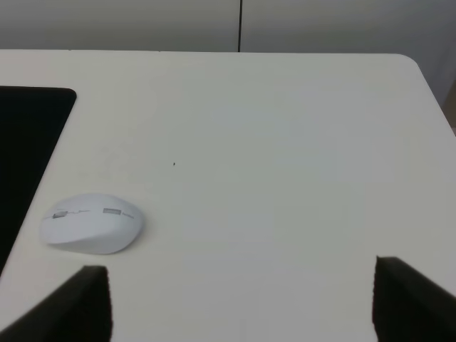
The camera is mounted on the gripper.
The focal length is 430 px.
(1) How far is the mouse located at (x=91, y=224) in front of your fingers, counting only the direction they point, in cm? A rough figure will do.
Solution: 24 centimeters
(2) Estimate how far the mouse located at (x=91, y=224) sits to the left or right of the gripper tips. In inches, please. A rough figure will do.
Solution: 5 inches to the left
